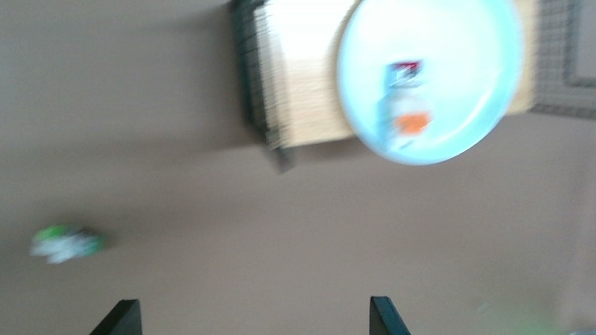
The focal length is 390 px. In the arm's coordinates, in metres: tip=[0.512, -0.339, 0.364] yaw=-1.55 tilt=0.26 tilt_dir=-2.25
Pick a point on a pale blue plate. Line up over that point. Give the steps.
Pale blue plate: pixel (442, 13)
Where the gripper would land: (219, 139)
Error right in the picture ≈ 0.211 m
Error up in the picture ≈ 0.142 m
Picture right, in the arm's axes = (cos(yaw), sin(yaw)) = (cos(-1.55), sin(-1.55)) = (0.021, -1.000)
Picture up, in the arm's axes = (-sin(yaw), cos(yaw)) = (1.000, 0.021)
Move = error right * picture right + error up * picture up = 0.211 * (0.021, -1.000) + 0.142 * (1.000, 0.021) = (0.146, -0.208) m
Target = tip + move = (0.512, -0.339) + (0.146, -0.208) = (0.658, -0.547) m
Distance to move = sqrt(0.146^2 + (-0.208)^2) = 0.254 m
Already lined up (within 0.02 m)? 0.254 >= 0.02, so no
